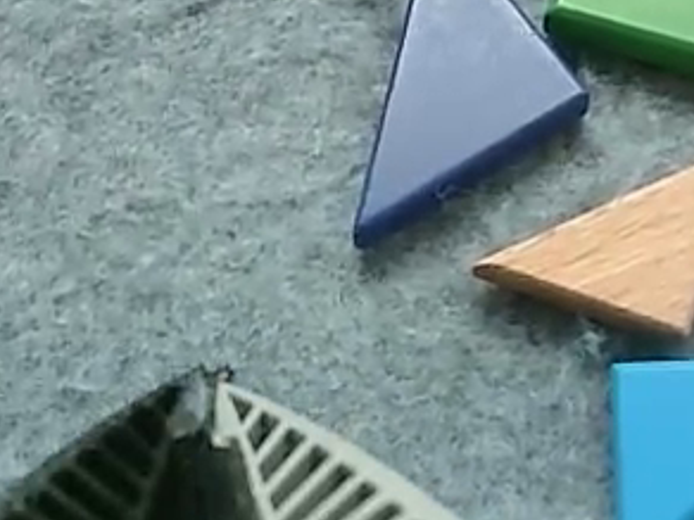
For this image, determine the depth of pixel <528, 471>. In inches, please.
6.8 in

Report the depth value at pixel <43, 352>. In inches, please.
7.4 in

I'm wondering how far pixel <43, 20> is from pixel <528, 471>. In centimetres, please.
12.7 cm

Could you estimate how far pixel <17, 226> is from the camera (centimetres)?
19.7 cm

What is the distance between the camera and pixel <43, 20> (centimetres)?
21.1 cm

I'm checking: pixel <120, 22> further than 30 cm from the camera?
No

